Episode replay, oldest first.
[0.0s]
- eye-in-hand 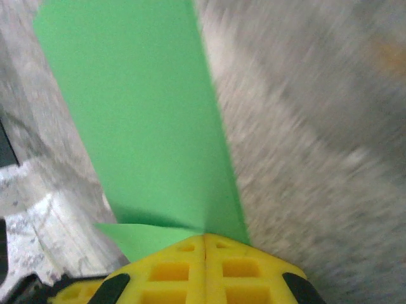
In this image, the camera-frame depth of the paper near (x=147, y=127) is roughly 0.09 m.
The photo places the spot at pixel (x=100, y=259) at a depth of 0.23 m.
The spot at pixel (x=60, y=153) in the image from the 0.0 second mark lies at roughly 0.20 m from the camera.
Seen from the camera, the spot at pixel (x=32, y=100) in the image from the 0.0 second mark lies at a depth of 0.20 m.
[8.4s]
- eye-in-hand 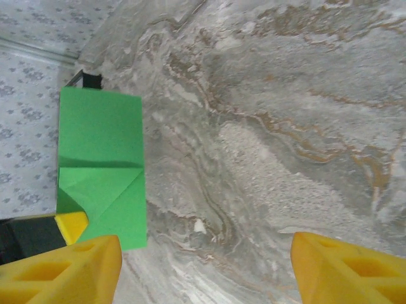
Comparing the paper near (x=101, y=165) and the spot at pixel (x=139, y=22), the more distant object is the spot at pixel (x=139, y=22).
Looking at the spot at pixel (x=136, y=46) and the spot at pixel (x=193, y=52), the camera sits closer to the spot at pixel (x=193, y=52).
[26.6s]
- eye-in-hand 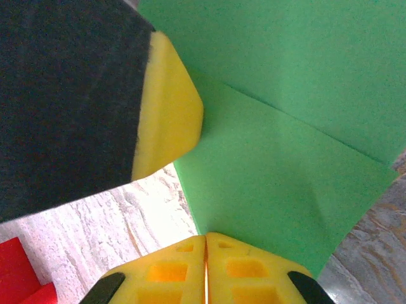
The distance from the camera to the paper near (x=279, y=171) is 0.08 m.
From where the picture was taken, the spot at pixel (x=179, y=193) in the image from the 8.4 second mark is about 0.34 m away.
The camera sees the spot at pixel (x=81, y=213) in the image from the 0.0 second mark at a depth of 0.22 m.
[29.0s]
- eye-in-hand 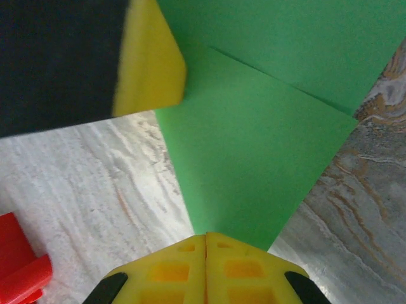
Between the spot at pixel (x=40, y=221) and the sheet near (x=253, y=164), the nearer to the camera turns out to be the sheet near (x=253, y=164).
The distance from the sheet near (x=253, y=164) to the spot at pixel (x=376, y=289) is 0.06 m.
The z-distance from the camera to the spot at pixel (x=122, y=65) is 0.06 m.
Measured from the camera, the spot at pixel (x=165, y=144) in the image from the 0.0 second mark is 0.09 m away.
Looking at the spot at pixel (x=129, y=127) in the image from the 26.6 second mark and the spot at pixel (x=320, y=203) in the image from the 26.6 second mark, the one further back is the spot at pixel (x=320, y=203) in the image from the 26.6 second mark.
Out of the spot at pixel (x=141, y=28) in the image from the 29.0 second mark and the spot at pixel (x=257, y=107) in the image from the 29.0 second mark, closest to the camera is the spot at pixel (x=141, y=28) in the image from the 29.0 second mark.
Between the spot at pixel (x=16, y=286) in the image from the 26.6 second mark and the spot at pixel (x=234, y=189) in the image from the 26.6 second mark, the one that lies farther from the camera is the spot at pixel (x=16, y=286) in the image from the 26.6 second mark.
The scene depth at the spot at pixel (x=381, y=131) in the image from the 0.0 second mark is 0.04 m.
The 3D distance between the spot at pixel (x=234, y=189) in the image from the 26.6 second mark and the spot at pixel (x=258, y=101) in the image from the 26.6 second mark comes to 0.03 m.
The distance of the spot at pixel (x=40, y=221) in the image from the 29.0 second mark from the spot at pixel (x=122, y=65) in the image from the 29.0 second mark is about 0.15 m.
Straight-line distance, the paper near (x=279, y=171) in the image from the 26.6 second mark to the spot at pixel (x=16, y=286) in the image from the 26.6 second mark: 0.18 m.
